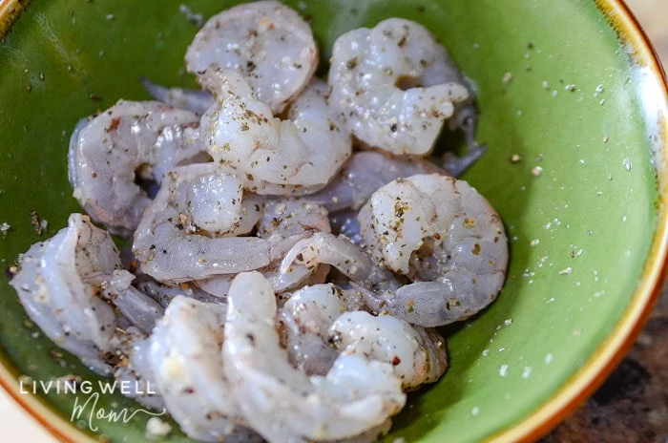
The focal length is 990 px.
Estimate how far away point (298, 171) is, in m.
0.29
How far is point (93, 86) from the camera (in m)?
0.32
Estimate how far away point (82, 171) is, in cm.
29.6
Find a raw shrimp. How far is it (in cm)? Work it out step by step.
Position in the image: (421, 251)
Endpoints: (289, 251), (507, 251)
Apparent size = 507 - 289 = 218 px
Real size ≈ 6.3 cm
Distance = focal length · real size / apparent size = 990 · 6.3 / 218 = 28.6 cm
